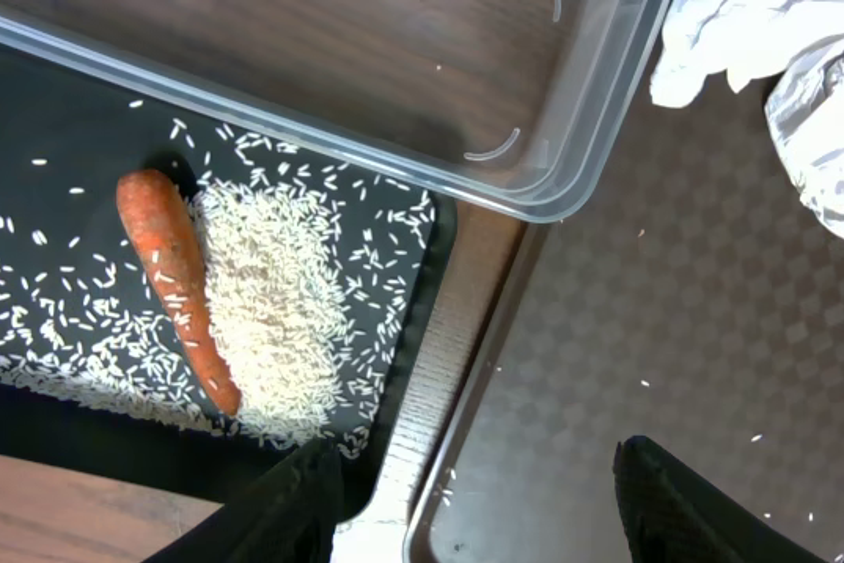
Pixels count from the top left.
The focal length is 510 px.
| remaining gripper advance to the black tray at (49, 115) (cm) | 18.0 |
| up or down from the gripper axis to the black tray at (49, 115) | up |
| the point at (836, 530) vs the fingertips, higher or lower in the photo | lower |
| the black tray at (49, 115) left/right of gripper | left |
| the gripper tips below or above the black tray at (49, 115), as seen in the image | below |
